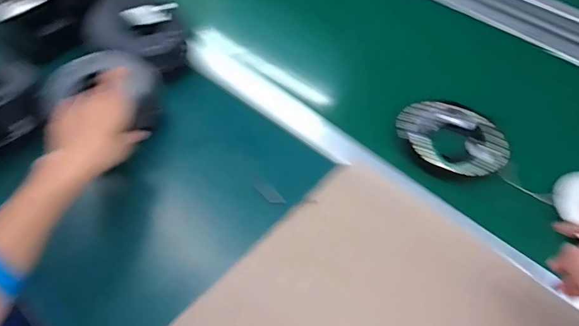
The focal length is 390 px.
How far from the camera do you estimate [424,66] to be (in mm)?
940

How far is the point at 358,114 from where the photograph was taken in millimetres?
989

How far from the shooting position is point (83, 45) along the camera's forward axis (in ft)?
1.880

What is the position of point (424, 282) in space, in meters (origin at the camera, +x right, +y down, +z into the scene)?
(0.166, 0.146, 0.470)

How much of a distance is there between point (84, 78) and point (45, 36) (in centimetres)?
14.6

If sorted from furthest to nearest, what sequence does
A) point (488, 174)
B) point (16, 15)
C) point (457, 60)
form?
point (457, 60), point (16, 15), point (488, 174)

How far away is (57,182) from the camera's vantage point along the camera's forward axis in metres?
0.333

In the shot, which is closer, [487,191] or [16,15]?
[487,191]

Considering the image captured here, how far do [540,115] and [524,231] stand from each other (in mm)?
816

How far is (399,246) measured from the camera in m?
0.491

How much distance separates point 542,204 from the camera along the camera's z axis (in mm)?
442

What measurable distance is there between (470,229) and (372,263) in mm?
125

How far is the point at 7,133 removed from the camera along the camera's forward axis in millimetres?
486

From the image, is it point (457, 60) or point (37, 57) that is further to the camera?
point (457, 60)

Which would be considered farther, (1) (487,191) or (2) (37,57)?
(2) (37,57)

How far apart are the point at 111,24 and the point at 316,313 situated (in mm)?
503

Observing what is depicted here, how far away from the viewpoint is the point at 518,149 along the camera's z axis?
1.147 meters

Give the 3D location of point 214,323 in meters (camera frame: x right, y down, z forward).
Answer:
(-0.095, 0.203, 0.481)

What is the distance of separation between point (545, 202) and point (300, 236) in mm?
291

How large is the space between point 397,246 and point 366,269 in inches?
1.96

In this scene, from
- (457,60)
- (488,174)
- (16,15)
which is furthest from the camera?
(457,60)

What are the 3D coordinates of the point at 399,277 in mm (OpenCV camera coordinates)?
(139, 144, 484)

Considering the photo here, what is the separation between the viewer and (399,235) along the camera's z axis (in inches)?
19.36
